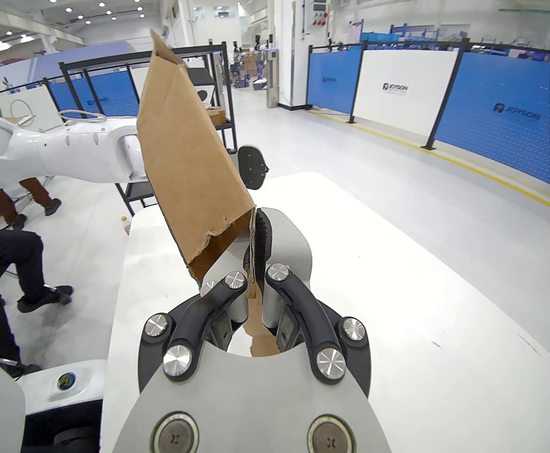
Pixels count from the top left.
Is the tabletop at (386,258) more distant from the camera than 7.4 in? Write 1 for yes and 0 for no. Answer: 1
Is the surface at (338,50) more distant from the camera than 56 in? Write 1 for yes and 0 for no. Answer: 1
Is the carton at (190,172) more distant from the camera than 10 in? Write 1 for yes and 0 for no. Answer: 0
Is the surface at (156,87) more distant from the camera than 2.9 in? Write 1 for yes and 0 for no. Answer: 1
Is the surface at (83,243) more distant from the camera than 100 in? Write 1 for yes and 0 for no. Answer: 0
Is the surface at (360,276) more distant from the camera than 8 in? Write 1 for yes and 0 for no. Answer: 1
